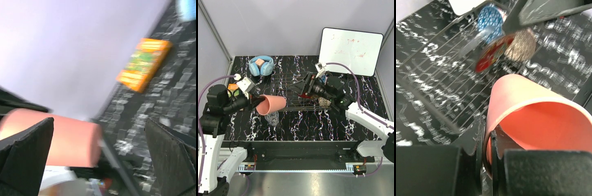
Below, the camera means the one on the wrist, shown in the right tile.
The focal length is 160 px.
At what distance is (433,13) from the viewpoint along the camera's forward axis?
656 millimetres

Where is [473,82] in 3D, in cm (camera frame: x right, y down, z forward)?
(-7.0, -5.1, 53.1)

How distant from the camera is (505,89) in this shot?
15.9cm

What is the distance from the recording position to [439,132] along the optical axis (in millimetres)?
458

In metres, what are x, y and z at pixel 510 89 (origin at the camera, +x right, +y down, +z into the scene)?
(0.015, -0.008, 0.150)

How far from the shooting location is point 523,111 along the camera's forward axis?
0.216 m

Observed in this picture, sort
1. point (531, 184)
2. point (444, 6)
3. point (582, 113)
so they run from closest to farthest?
point (531, 184)
point (582, 113)
point (444, 6)

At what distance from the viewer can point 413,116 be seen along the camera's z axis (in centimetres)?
47.2

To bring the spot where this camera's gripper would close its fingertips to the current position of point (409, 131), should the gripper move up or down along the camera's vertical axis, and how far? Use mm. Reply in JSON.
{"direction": "down", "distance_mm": 77}

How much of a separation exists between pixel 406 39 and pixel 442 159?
2.233ft

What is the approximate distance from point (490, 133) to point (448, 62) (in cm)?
50.0

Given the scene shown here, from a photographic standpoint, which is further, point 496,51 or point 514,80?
point 496,51

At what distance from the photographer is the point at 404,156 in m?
0.032

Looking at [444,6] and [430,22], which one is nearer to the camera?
[430,22]

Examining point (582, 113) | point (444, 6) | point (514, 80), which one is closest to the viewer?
point (582, 113)

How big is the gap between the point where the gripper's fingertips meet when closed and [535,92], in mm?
53

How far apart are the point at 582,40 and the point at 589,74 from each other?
16.1 centimetres

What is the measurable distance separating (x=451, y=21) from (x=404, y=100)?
1.211ft

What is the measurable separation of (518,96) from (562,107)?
0.186 ft

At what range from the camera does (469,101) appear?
0.503 metres

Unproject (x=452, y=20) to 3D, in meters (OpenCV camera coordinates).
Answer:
(-0.170, -0.318, 0.645)

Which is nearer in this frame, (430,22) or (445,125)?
(445,125)

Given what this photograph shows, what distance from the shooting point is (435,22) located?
633 millimetres

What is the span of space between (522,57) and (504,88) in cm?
40.2

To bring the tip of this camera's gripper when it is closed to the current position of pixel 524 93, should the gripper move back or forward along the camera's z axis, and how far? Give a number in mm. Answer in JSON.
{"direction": "back", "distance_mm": 28}

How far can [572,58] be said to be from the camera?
0.599 meters

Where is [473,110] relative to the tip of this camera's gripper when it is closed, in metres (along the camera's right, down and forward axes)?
(-0.057, 0.019, 0.342)
